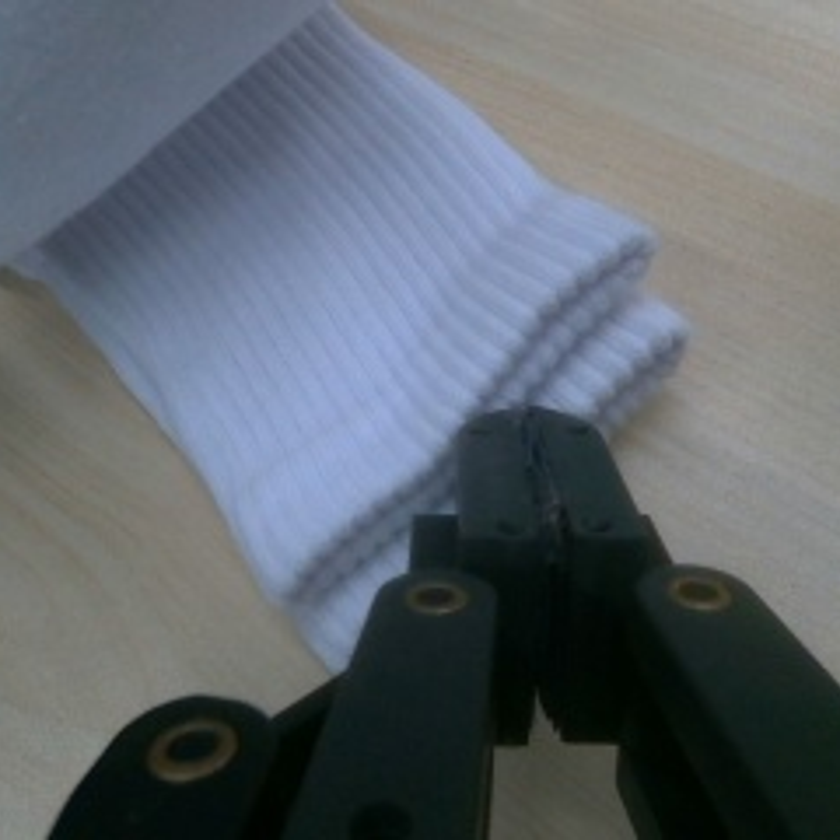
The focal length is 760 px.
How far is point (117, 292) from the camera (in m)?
0.136
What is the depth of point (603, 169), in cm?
13.1
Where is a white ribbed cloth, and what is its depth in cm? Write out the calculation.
Pixel: (334, 281)
Edge pixels: (189, 454), (532, 171)
Size in pixels = sqrt((532 - 189)**2 + (454 - 171)**2) = 445 px
True size ~ 6.9 cm
Distance from the camera = focal length * true size / size in pixels = 760 * 6.9 / 445 = 11.8 cm
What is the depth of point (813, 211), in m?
0.122
